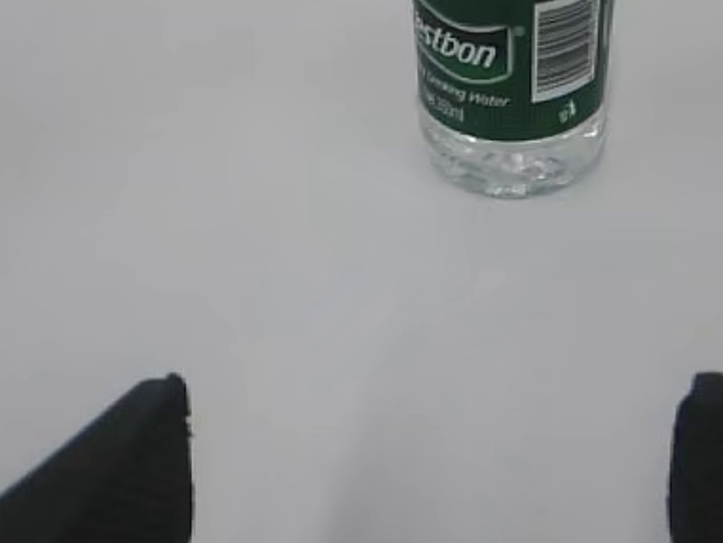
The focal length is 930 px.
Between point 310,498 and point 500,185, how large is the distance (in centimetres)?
11.1

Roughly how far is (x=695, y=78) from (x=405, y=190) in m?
0.11

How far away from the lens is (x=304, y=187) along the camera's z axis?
0.30m

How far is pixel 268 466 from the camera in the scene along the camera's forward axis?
22.9 centimetres

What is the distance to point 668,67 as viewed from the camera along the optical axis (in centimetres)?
32.3

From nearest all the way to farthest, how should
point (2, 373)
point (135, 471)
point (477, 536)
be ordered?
1. point (135, 471)
2. point (477, 536)
3. point (2, 373)

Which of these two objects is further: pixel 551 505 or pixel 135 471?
pixel 551 505

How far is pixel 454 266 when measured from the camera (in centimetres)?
26.7

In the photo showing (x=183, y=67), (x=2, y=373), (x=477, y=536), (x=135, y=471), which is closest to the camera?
(x=135, y=471)

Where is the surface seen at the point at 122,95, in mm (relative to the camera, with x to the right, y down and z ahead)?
(-88, -65, 348)

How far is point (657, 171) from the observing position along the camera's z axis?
0.28m

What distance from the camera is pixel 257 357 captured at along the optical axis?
0.829 feet

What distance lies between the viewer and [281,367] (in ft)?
0.82

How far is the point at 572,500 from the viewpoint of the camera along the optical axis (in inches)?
8.32

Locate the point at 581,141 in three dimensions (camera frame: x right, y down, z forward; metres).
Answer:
(0.065, -0.039, 0.271)

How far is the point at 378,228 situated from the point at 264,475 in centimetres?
8.7

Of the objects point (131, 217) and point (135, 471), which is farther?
point (131, 217)

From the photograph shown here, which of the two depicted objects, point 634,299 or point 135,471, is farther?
point 634,299

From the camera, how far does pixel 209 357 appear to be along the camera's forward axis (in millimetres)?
255

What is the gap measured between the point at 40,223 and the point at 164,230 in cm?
4.1

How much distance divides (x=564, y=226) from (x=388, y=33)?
0.420 ft

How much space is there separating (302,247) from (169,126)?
84 mm

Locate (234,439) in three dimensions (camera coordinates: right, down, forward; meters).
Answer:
(-0.031, 0.041, 0.235)
